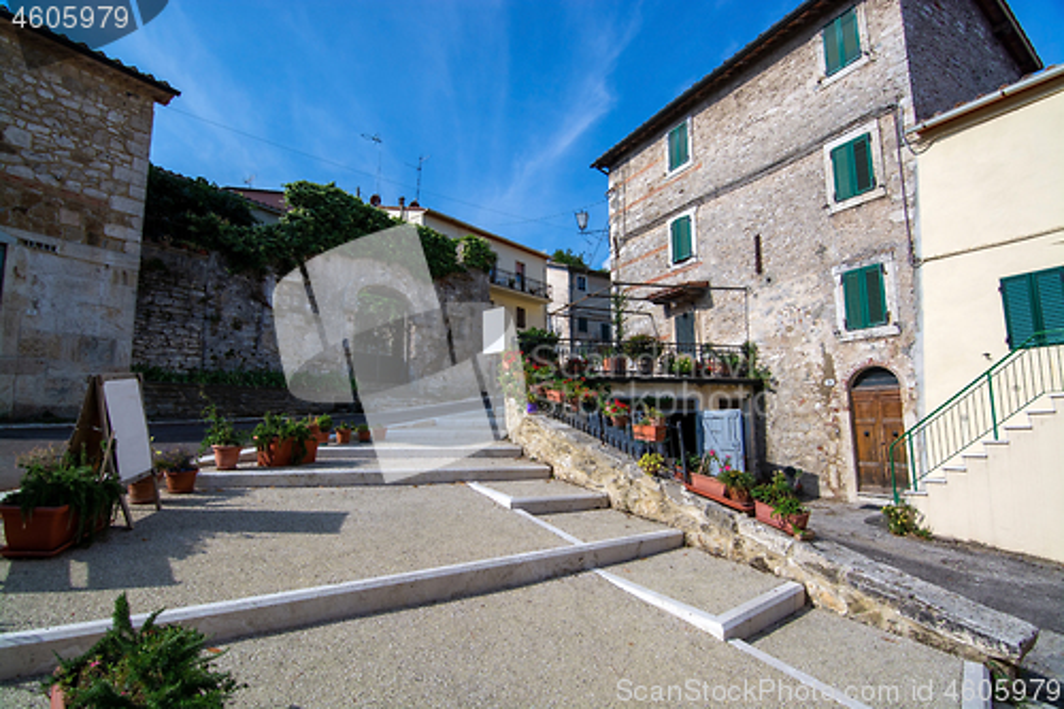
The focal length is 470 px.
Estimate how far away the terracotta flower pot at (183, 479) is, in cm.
439.1
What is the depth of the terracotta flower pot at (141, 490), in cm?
402.3
